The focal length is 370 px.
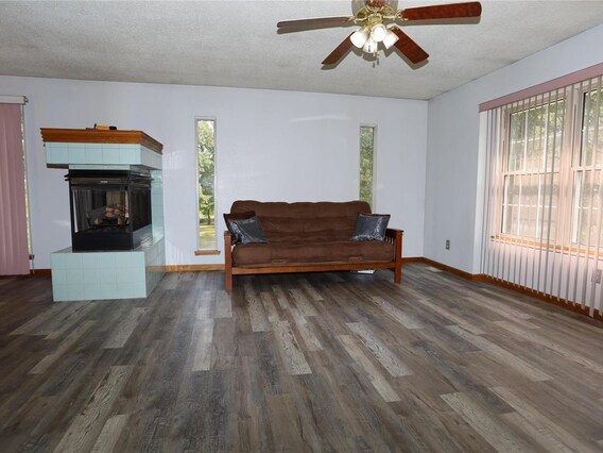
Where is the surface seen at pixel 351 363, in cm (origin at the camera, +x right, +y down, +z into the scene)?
(33, 89, 237)

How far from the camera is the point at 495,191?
4.34m

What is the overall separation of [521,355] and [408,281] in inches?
84.2

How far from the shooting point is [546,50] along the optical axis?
358cm

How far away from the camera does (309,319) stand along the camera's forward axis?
10.5ft

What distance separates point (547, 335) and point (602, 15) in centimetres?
258

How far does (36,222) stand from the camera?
15.8ft

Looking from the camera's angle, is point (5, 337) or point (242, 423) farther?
point (5, 337)

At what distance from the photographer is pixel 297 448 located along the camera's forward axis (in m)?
1.58

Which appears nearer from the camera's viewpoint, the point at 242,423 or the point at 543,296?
the point at 242,423

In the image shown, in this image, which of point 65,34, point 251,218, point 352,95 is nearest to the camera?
point 65,34

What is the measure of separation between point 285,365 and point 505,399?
1.26 m

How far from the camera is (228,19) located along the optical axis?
3031 mm

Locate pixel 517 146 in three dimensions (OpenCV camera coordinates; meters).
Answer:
(2.44, -0.91, 4.10)

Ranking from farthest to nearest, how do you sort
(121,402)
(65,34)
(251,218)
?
1. (251,218)
2. (65,34)
3. (121,402)

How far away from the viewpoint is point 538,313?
3332 mm

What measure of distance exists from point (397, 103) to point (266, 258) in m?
3.30

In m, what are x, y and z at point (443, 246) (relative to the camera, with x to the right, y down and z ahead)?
(2.08, 0.29, 5.34)

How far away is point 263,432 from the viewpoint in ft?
5.53

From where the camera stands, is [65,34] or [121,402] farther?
[65,34]

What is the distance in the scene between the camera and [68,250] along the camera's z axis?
12.5ft

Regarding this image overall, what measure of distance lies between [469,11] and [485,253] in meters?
3.22

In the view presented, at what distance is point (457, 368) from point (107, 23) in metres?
3.79
